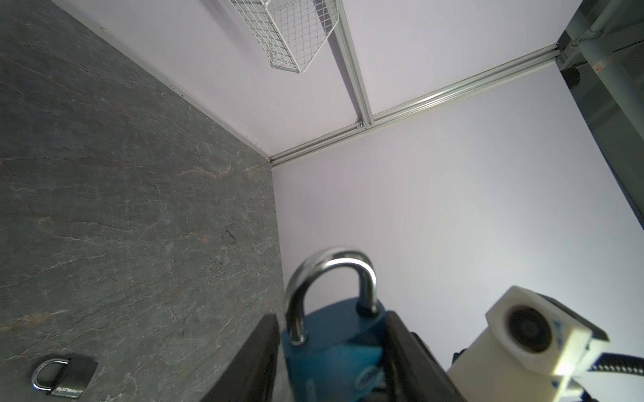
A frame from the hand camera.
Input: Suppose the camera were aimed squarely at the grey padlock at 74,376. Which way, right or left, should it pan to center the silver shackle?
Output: right
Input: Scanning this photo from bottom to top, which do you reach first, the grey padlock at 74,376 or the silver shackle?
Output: the grey padlock
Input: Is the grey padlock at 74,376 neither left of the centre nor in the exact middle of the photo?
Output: no
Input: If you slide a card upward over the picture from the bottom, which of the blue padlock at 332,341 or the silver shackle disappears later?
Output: the silver shackle
